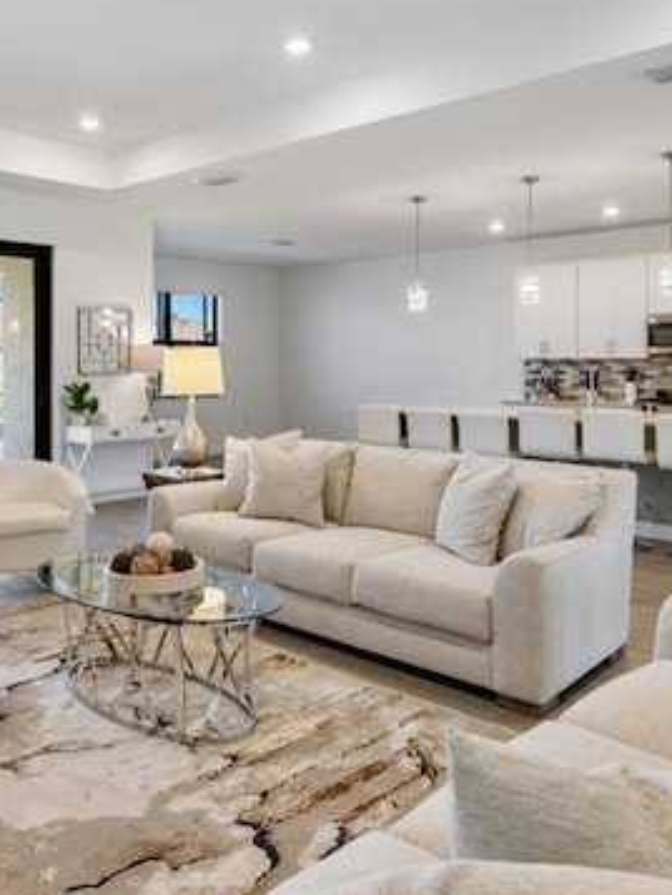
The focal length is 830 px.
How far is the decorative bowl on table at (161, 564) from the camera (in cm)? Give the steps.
Edges: (106, 569), (205, 569)
Real size ~ 36.3 cm
Size in pixels = 205 - 106 = 99 px
Depth = focal length * real size / size in pixels = 830 * 36.3 / 99 = 304.3 cm
